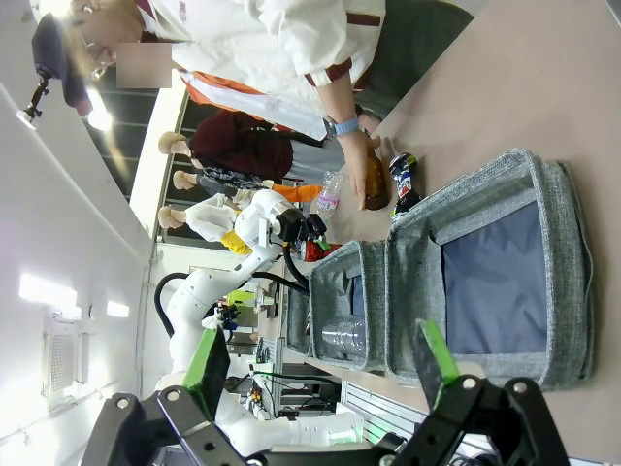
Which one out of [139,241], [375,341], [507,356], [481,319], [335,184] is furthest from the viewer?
[139,241]

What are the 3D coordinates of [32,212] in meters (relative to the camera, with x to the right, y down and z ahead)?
(-2.013, -0.203, 1.968)

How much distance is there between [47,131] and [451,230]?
2767mm

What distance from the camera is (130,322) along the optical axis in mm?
4448

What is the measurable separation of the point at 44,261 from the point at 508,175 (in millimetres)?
2946

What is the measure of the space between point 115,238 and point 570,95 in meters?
4.458

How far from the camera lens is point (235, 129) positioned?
6.676 feet

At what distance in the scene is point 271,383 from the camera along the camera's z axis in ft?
7.237

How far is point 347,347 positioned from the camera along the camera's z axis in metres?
0.670

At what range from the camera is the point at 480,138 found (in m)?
0.441

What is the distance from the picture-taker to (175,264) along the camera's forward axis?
5.395m

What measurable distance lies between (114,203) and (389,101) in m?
3.863

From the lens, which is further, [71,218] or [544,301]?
[71,218]

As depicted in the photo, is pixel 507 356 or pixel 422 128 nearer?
pixel 507 356

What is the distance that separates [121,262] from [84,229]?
49.65 inches

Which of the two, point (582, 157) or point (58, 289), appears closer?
point (582, 157)

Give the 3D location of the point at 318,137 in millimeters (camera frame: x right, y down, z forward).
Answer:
(35, -468, 1555)

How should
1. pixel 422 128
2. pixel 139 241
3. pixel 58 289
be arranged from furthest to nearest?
1. pixel 139 241
2. pixel 58 289
3. pixel 422 128

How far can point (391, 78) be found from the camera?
722 millimetres

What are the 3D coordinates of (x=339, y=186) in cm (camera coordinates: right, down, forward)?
(8.2, -15.7, 102.5)

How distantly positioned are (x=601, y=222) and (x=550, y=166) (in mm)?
77

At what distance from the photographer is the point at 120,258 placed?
13.298ft

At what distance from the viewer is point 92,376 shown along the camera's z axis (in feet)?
9.894
